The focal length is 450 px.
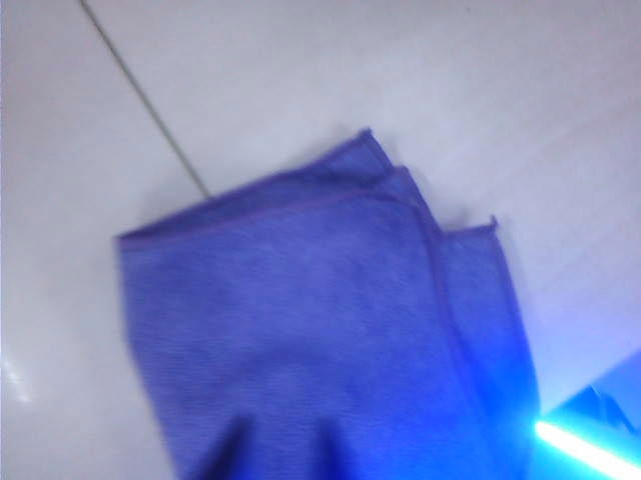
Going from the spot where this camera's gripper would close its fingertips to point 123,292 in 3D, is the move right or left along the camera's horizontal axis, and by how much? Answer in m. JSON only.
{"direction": "left", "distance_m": 0.077}

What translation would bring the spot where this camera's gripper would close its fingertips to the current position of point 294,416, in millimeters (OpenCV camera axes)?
(-6, 40, 107)

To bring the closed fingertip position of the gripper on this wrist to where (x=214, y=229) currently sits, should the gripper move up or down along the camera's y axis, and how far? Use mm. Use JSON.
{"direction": "up", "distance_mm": 43}

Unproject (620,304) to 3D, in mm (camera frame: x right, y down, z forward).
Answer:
(145, 32, 228)

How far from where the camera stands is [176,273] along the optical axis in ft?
0.634

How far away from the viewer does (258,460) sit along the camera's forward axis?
20.0 centimetres

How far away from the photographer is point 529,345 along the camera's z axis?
225 millimetres

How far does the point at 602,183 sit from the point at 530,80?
63 mm

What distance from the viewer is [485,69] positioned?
22.9 centimetres

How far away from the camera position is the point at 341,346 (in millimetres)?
208

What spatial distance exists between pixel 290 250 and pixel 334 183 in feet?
0.122

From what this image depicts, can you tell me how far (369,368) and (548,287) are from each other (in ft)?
0.325

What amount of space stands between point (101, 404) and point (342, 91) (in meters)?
0.193

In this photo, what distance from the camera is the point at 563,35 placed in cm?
23.0

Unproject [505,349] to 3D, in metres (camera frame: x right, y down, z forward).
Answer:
(0.082, 0.051, 0.213)

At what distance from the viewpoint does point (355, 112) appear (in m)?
0.226

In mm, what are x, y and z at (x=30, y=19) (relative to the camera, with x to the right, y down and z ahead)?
(-146, -109, 222)

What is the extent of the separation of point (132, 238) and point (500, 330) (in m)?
0.168

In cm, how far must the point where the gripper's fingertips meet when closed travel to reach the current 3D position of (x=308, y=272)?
11.4

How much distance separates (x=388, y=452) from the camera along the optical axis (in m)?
0.203

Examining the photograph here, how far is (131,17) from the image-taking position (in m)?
0.224
